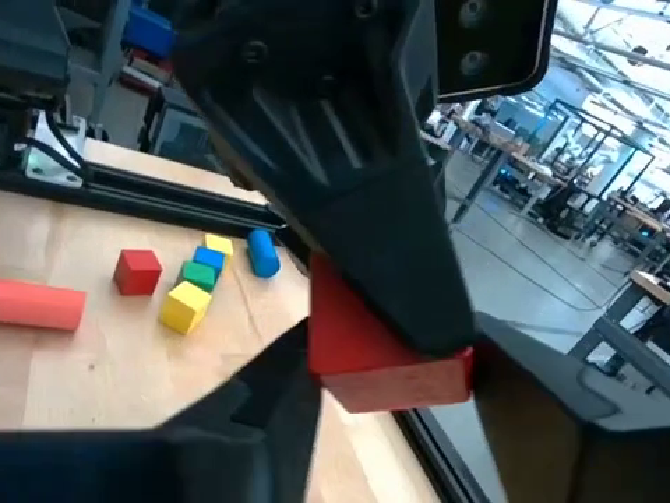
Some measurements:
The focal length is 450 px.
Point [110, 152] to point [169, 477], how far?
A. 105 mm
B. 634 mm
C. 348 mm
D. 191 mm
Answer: B
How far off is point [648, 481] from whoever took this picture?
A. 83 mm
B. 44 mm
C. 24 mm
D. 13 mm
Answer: B
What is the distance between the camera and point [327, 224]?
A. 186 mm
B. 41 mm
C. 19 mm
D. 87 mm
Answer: D
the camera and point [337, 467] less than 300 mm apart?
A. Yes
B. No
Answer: B
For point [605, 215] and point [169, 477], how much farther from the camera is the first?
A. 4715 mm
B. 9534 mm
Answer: A
